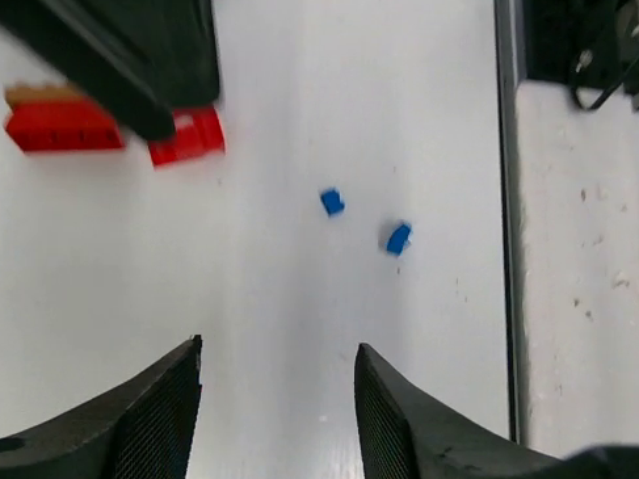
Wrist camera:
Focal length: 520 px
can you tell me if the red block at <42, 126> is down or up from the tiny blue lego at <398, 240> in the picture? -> up
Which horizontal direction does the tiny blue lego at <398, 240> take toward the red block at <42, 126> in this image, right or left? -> left
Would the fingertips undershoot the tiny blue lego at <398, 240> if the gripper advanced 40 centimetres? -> no
